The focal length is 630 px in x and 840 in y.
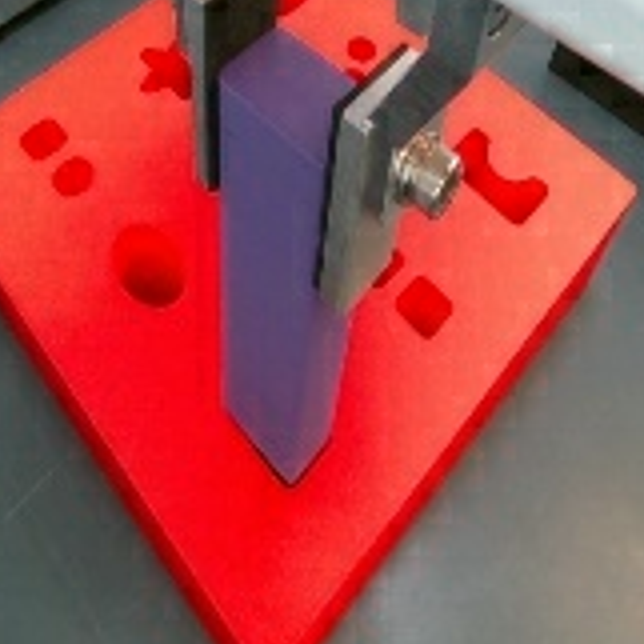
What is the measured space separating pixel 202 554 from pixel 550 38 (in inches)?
13.50

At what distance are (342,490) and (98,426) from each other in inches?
3.45

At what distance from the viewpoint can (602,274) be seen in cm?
33.5

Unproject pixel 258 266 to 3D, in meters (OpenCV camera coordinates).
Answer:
(-0.016, -0.010, 0.156)

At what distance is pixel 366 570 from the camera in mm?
229

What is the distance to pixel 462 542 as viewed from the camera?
26.4 centimetres

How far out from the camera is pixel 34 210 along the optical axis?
0.255 meters

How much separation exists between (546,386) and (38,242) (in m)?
0.231

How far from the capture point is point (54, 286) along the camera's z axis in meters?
0.240

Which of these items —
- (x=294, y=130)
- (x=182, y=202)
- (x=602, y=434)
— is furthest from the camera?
(x=602, y=434)

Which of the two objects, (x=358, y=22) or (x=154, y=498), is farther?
(x=358, y=22)

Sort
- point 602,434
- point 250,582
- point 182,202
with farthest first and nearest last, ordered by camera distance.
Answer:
point 602,434 > point 182,202 > point 250,582

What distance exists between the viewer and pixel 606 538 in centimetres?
27.1

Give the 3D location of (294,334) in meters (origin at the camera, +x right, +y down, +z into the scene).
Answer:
(-0.007, 0.002, 0.159)

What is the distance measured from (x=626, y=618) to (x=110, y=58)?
293 millimetres

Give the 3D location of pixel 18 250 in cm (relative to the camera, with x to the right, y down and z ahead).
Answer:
(-12.5, -2.2, 24.5)

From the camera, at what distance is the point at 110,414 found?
21.8 centimetres

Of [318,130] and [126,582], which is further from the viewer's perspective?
[126,582]

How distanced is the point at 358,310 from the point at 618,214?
0.402 ft

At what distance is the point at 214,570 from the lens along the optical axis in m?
0.198

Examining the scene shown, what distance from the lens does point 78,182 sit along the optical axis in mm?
276

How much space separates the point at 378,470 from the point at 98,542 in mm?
117

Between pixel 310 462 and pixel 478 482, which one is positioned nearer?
pixel 310 462
